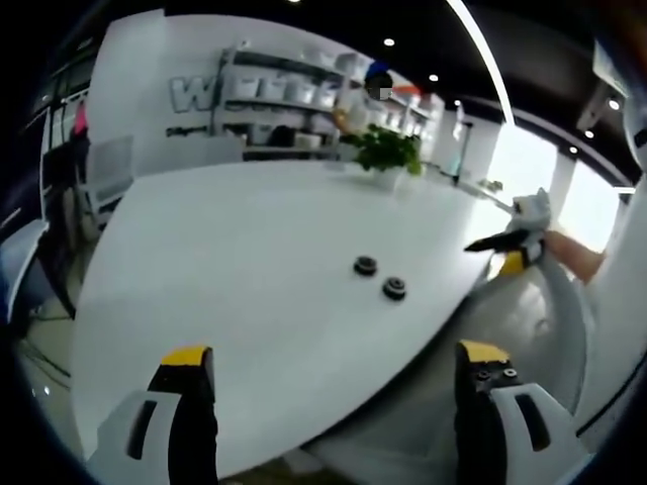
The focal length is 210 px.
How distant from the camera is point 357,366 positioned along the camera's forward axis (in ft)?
0.750

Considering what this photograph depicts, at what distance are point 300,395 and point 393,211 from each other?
0.660 m

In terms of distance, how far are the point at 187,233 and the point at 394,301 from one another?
44.5 cm

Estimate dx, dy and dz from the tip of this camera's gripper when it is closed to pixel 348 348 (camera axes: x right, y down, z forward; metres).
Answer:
(0.019, 0.069, 0.135)

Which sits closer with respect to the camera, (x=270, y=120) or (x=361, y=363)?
(x=361, y=363)

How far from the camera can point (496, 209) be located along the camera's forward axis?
4.704ft

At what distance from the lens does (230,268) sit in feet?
1.111

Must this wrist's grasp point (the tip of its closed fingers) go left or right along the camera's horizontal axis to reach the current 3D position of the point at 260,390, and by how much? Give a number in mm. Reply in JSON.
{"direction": "left", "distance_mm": 77}

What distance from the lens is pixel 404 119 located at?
124.06 inches

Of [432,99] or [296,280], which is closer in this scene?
[296,280]

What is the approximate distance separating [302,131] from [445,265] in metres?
2.975

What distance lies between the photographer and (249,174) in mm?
866

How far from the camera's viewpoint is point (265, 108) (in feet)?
7.407

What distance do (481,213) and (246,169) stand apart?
4.533 ft

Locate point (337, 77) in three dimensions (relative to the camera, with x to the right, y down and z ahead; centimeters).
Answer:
(8.6, -220.6, 214.3)

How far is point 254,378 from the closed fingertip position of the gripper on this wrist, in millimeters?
143

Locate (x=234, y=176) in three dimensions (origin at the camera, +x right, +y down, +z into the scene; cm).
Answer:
(-41.4, -30.5, 82.1)

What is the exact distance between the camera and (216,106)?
186.2cm

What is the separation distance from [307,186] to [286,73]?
7.973 feet

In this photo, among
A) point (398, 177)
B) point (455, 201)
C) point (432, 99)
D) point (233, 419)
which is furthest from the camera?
point (432, 99)

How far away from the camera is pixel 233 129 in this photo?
2180 mm

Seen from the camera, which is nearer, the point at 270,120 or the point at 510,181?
the point at 270,120

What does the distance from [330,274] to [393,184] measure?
2.555 ft

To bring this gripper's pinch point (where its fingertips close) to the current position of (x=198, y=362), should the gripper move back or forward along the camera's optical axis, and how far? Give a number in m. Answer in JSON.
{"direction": "back", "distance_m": 0.039}

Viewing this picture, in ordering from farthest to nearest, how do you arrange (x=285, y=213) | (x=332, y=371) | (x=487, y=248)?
(x=285, y=213) → (x=487, y=248) → (x=332, y=371)

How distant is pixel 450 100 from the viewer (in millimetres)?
3831

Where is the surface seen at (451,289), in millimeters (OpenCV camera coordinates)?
(250, 87, 388)
